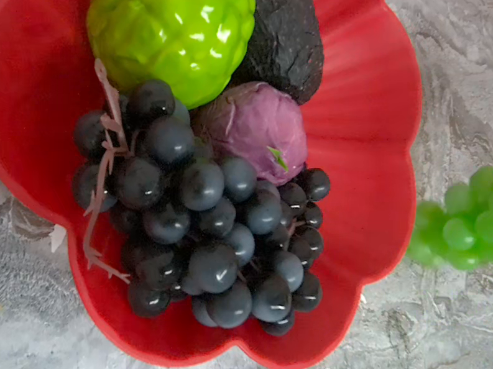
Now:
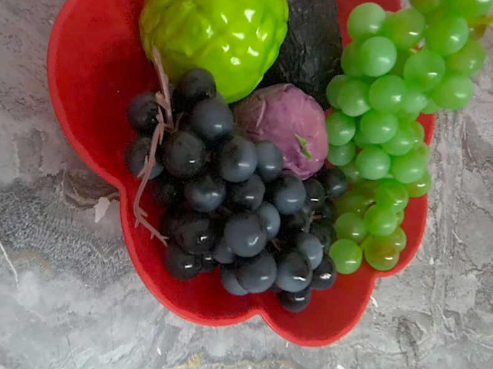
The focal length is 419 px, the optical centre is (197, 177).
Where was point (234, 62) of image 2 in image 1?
[194, 67]
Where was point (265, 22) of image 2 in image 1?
[227, 19]
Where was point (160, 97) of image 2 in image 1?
[107, 120]
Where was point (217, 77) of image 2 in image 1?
[176, 86]
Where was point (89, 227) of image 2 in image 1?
[44, 258]
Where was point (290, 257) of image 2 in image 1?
[266, 284]
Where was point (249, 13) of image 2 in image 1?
[207, 11]
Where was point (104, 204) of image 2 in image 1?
[60, 231]
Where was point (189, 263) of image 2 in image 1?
[155, 299]
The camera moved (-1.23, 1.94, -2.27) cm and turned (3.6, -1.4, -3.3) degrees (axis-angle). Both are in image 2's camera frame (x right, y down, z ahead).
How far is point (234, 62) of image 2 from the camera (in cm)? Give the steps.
Same point in image 1: (194, 67)
Lens distortion: small, but non-square pixels can throw off triangulation
Depth by eye ≈ 19.6 cm
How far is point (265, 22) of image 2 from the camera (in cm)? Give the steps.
Same point in image 1: (227, 19)
Lens distortion: small, but non-square pixels can throw off triangulation
Depth by eye ≈ 19.4 cm
